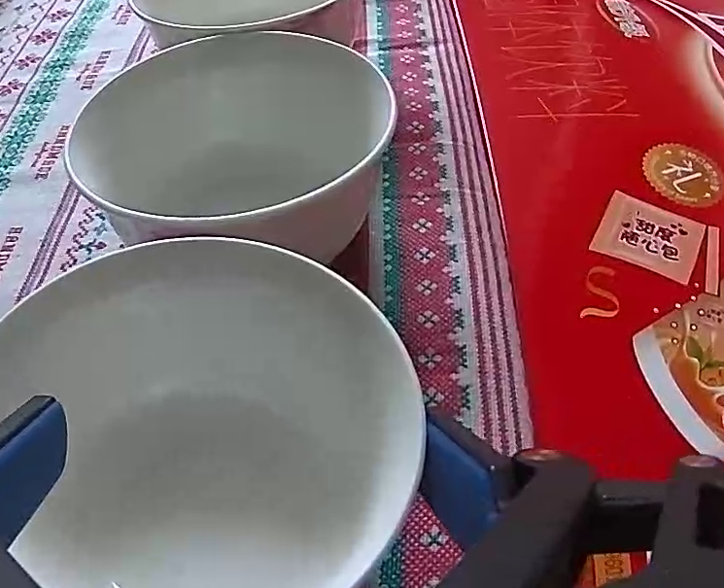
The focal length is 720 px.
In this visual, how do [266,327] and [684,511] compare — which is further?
[266,327]

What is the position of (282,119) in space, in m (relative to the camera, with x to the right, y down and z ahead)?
(-0.029, -0.065, 0.265)

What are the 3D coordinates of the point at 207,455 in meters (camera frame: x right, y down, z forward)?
(-0.035, 0.038, 0.165)

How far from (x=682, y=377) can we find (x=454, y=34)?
21.4cm

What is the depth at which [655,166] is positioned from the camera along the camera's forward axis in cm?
29.8

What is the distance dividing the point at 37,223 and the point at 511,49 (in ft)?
0.821

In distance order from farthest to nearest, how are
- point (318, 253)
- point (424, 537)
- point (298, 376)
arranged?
point (318, 253)
point (424, 537)
point (298, 376)

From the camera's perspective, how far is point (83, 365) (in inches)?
6.36

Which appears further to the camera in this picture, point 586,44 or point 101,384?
point 586,44

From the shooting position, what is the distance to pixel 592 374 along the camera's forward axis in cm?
23.5

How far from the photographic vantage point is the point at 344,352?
0.152 meters

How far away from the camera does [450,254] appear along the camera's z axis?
250 mm

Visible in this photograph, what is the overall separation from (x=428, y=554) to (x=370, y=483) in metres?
0.053

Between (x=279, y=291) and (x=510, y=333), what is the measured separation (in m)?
0.100

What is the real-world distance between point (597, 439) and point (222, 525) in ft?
0.406

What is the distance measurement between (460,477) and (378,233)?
0.154 metres

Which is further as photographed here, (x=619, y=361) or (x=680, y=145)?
(x=680, y=145)

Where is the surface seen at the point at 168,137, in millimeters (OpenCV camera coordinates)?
(-72, -59, 260)

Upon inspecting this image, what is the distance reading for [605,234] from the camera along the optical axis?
0.900 ft

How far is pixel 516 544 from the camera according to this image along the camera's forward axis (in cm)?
7.4

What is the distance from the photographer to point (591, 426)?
0.223 meters

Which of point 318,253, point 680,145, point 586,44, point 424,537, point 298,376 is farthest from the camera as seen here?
point 586,44

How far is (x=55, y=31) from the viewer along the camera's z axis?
38.3cm
